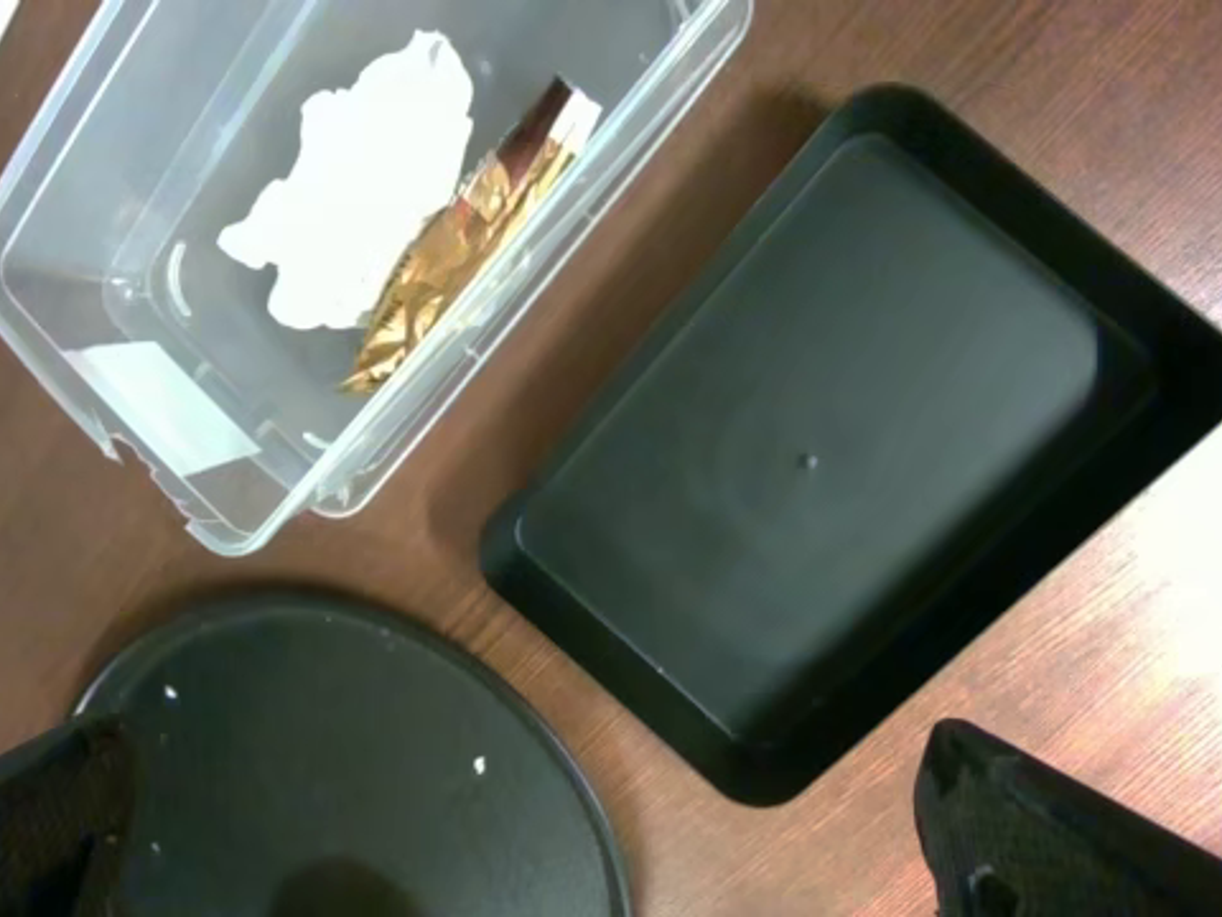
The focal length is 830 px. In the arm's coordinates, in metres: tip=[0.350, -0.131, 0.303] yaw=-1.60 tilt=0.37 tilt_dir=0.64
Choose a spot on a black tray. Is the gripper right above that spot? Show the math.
Black tray: at (920, 380)
Where the gripper would land: (678, 442)
Offset right in the image ~ 0.105 m
Offset up in the image ~ 0.032 m
Image right, in the arm's axes = (cos(yaw), sin(yaw)) = (cos(-1.60), sin(-1.60)) = (-0.029, -1.000)
Image up, in the arm's axes = (-sin(yaw), cos(yaw)) = (1.000, -0.029)
Move = offset right * image right + offset up * image up = 0.105 * (-0.029, -1.000) + 0.032 * (1.000, -0.029) = (0.029, -0.106) m
New position = tip + move = (0.350, -0.131) + (0.029, -0.106) = (0.379, -0.237) m
Length of the move = sqrt(0.029**2 + (-0.106)**2) = 0.110 m
Lined up (within 0.02 m)? 0.110 >= 0.02, so no
